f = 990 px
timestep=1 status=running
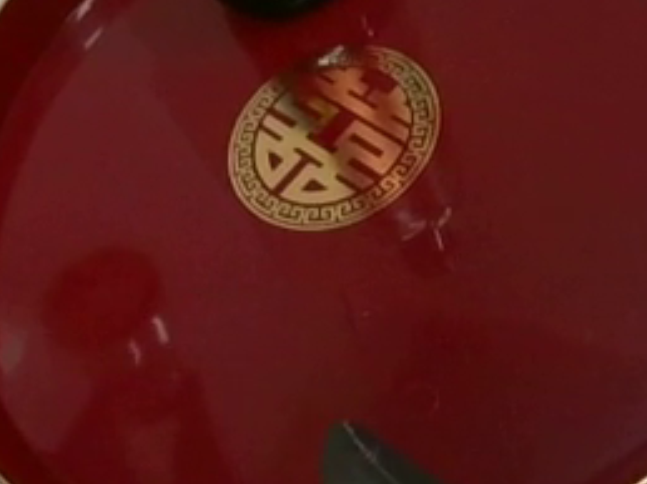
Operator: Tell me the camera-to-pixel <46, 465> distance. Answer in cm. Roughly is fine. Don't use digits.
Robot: Thirty centimetres.
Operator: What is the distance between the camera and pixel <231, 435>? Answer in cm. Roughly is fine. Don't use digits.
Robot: Twenty-eight centimetres.
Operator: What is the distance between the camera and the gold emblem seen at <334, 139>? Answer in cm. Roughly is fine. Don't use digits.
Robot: Thirty-three centimetres.
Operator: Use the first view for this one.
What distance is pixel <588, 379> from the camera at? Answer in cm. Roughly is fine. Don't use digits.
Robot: Twenty-six centimetres.
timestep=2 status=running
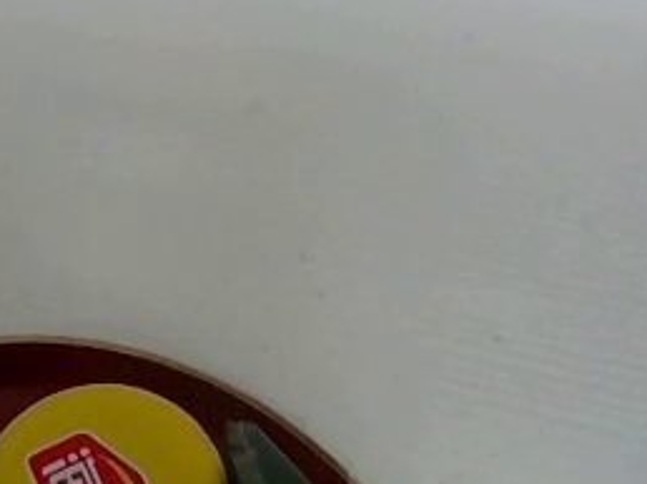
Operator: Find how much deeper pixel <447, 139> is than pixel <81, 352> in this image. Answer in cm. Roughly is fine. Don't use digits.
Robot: Seven centimetres.
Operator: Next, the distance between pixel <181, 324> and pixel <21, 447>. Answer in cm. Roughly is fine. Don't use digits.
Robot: Twenty-five centimetres.
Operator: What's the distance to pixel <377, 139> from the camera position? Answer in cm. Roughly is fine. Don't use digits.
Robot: Forty-one centimetres.
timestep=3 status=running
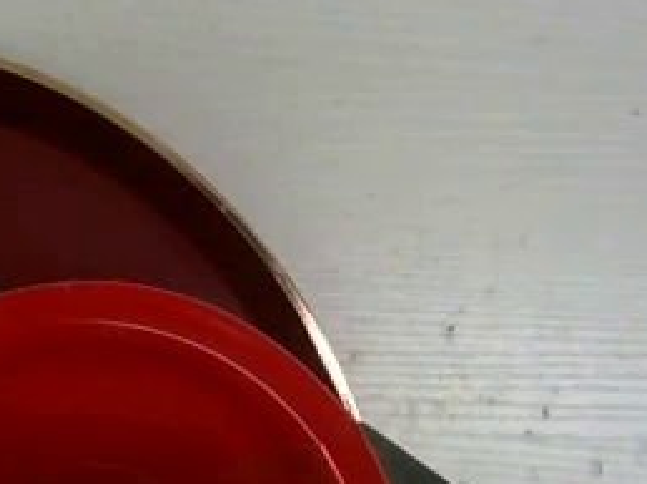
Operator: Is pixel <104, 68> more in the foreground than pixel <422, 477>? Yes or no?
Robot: No.
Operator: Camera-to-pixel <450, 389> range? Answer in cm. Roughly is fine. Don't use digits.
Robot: Twenty-seven centimetres.
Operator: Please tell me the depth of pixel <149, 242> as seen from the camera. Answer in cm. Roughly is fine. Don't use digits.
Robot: Twenty-seven centimetres.
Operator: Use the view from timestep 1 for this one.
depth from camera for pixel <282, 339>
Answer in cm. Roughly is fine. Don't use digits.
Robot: Thirty centimetres.
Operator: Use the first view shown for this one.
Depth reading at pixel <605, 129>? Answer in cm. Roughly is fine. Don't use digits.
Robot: Thirty centimetres.
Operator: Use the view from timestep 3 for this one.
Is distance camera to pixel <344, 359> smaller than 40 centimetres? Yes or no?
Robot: Yes.
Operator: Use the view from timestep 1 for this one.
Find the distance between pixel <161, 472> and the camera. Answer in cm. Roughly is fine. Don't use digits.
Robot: Twenty-nine centimetres.
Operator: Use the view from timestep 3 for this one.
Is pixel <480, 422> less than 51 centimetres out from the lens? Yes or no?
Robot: Yes.
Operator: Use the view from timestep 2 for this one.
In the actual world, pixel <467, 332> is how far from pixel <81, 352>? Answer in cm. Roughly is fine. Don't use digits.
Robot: Fourteen centimetres.
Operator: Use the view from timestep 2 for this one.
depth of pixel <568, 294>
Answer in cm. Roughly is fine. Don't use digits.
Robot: Thirty-eight centimetres.
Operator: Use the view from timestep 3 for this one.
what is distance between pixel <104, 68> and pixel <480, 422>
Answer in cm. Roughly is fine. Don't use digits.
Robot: Fourteen centimetres.
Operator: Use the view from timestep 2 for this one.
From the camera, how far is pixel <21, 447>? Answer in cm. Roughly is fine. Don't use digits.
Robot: Twelve centimetres.
